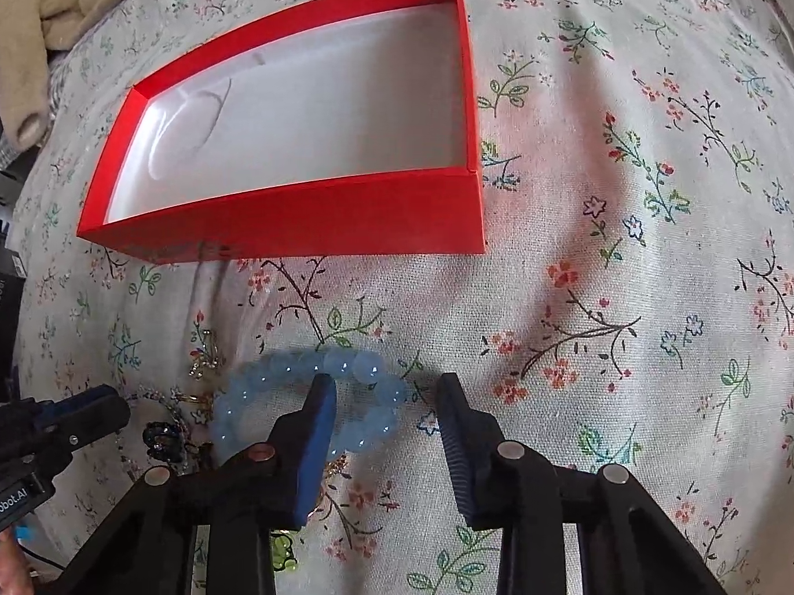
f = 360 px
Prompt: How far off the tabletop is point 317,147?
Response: ~3.7 centimeters

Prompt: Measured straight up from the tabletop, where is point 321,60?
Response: ~3.9 centimeters

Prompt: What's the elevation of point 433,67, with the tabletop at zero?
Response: ~4.3 centimeters

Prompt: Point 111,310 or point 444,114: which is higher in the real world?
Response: point 444,114

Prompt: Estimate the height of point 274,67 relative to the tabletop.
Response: ~3.7 centimeters

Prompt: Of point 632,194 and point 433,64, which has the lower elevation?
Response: point 632,194

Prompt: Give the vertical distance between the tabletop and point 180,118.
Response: ~3.4 centimeters

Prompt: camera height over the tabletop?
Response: ~12.4 centimeters

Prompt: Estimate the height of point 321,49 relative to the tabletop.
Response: ~4.0 centimeters

